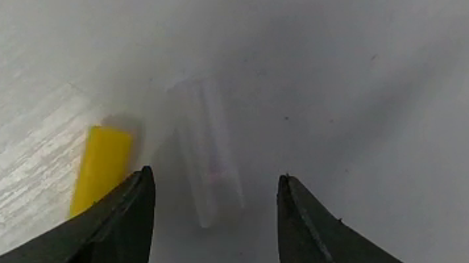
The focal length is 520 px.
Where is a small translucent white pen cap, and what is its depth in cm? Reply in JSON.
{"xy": [195, 97], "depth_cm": 15.5}
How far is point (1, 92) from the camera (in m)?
0.149
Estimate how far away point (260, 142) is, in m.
0.158
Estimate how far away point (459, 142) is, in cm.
16.5
